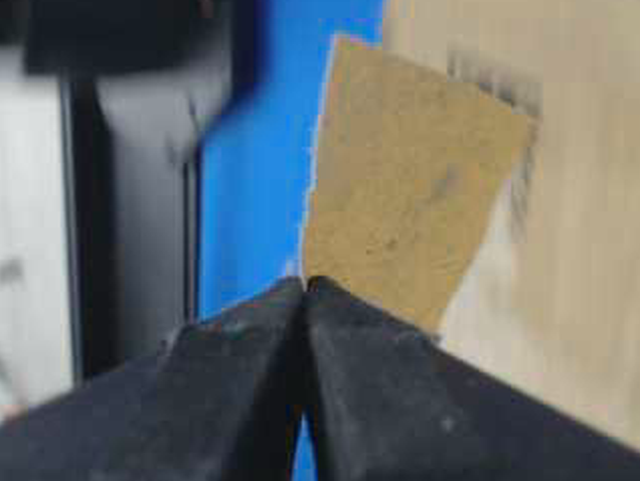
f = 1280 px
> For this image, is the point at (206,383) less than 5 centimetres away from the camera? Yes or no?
no
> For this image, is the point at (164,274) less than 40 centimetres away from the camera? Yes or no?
no
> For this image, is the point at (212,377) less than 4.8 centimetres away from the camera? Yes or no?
no
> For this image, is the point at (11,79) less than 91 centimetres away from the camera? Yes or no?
yes
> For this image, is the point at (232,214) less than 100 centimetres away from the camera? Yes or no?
yes
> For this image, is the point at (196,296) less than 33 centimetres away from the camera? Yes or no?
no
